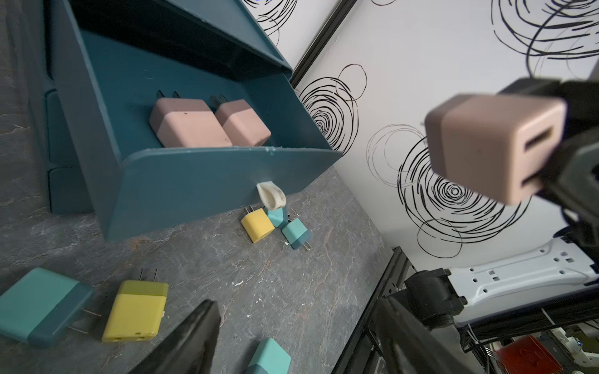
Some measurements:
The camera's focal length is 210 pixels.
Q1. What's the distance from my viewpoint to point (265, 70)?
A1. 25.6 cm

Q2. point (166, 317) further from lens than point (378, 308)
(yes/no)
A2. Yes

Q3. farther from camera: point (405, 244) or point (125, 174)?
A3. Point (405, 244)

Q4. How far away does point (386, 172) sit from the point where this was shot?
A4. 72.9 cm

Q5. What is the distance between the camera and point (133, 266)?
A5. 23.2 cm

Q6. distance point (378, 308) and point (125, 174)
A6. 11.4 cm

